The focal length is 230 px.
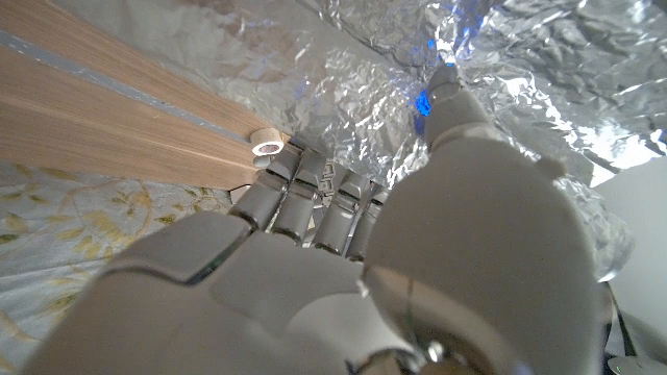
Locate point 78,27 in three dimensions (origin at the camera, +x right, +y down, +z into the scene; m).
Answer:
(-0.235, -0.141, 0.210)

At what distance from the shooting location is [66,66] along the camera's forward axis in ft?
0.787

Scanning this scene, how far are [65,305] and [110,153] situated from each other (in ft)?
0.738

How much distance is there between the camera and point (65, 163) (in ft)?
1.281

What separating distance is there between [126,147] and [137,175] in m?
0.133

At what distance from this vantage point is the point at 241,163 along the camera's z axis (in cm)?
59.6

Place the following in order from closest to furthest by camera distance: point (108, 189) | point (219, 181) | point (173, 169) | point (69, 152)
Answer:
point (69, 152) < point (108, 189) < point (173, 169) < point (219, 181)

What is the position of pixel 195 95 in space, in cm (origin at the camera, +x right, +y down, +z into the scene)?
(-20.1, -13.1, 32.7)

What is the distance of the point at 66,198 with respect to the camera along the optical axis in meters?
0.388

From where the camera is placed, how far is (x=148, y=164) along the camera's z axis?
1.544 ft

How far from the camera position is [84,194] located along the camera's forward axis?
16.29 inches

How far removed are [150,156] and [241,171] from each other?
8.87 inches

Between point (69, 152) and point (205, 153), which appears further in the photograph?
point (205, 153)

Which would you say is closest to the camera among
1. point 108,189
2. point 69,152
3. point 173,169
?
point 69,152

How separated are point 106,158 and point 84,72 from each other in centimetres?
22.2

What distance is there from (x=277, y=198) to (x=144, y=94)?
318mm

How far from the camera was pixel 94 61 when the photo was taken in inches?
9.58

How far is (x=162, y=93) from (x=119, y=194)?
286mm

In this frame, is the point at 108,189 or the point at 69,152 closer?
the point at 69,152

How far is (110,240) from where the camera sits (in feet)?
1.355

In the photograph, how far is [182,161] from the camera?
1.650 feet

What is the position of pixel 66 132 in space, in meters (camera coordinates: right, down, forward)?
(-0.386, -0.082, 0.329)
